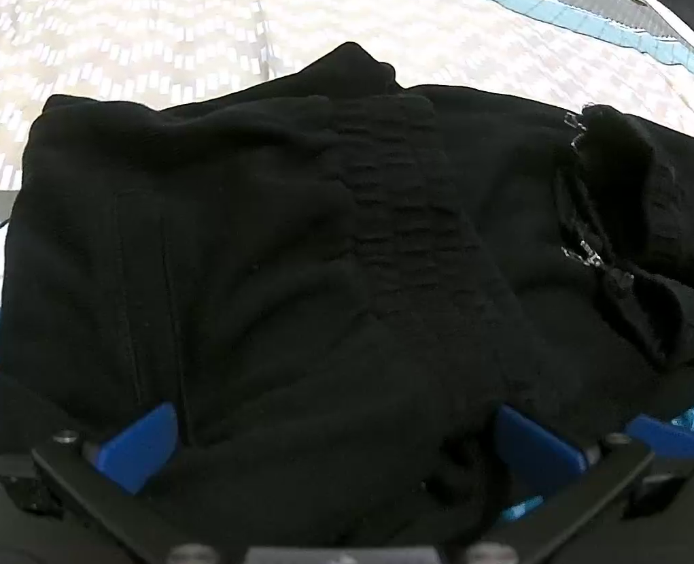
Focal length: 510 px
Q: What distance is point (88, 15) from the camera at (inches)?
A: Around 10.9in
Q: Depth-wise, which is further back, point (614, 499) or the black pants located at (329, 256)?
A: The black pants located at (329, 256)
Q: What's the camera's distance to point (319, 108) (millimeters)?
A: Around 186mm
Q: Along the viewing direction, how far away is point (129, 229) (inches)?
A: Around 6.1in
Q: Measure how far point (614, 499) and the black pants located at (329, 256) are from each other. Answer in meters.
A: Around 0.117m
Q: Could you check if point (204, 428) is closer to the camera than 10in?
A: Yes
